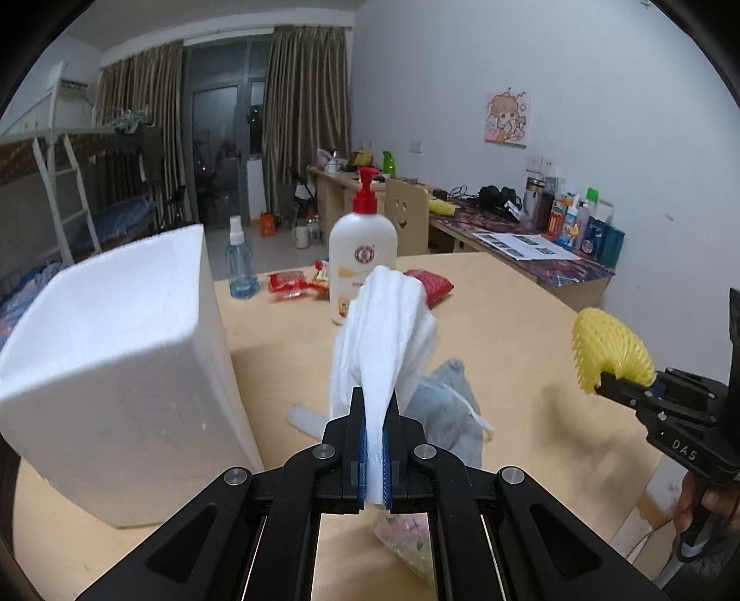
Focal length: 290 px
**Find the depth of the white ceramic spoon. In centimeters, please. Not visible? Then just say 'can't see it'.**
can't see it

**how far is it the surface at (401, 199) to the surface at (392, 408)
In centimeters, please.**
105.3 centimetres

**is there a spray bottle here
Yes or no?**
yes

